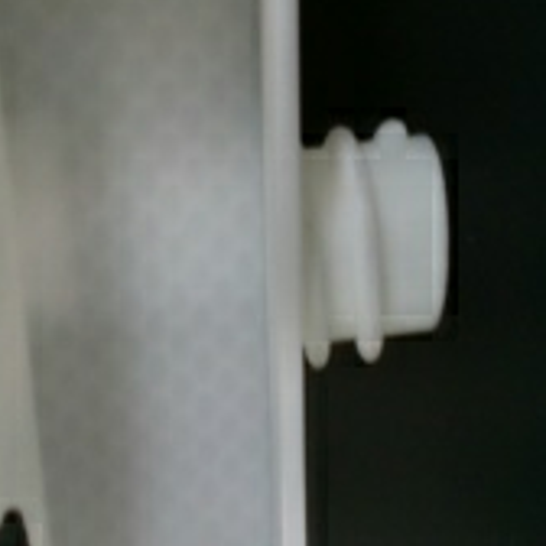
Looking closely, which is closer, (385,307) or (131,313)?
(385,307)

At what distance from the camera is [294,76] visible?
7.7 cm

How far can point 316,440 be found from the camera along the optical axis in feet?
0.443

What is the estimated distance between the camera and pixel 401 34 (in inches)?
4.70

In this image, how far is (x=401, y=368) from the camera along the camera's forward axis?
0.438 ft

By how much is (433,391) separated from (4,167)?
0.109m

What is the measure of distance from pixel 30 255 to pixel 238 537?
67 millimetres

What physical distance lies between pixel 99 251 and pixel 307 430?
5.8 cm

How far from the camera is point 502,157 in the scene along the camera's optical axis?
0.414ft

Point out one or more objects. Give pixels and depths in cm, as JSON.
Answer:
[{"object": "white ribbed knob", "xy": [381, 242], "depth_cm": 9.0}]

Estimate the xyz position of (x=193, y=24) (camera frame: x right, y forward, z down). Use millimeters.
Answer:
(-18, 114, -31)

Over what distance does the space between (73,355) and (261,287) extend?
4.8 centimetres

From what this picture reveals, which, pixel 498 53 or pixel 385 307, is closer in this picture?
pixel 385 307

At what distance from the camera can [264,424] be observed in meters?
0.133

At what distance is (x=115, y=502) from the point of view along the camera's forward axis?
13.3 cm

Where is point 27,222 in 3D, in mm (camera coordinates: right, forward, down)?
(-58, 119, -7)

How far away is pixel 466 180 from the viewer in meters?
0.126

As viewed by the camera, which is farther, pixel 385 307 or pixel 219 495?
pixel 219 495
